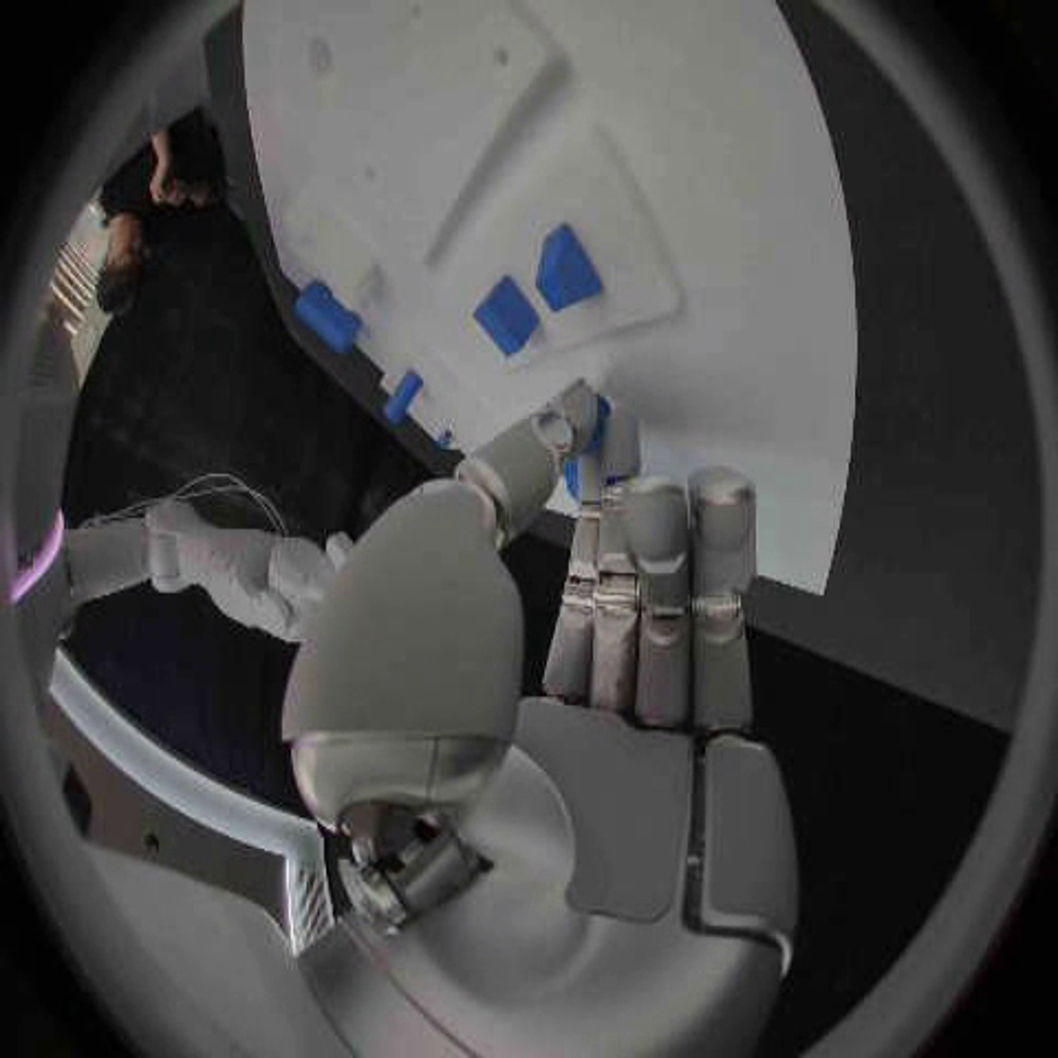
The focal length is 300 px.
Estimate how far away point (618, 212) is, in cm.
6.4
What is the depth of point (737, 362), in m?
0.085
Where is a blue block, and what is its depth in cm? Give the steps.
Position in the image: (567, 276)
Edges: (546, 238), (577, 301)
Size in the image = √((577 − 546)² + (301 − 238)²) = 70 px
Real size ≈ 2.0 cm
Distance = focal length × real size / size in the image = 300 × 2.0 / 70 = 8.6 cm
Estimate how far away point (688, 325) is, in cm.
8.7
